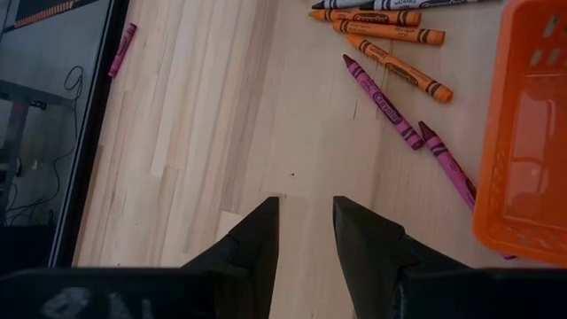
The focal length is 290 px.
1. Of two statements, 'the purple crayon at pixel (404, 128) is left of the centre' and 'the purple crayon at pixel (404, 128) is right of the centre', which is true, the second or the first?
the second
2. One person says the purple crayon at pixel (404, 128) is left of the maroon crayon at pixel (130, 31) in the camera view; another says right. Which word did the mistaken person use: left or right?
left
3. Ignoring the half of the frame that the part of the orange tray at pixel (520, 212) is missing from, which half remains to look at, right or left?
right
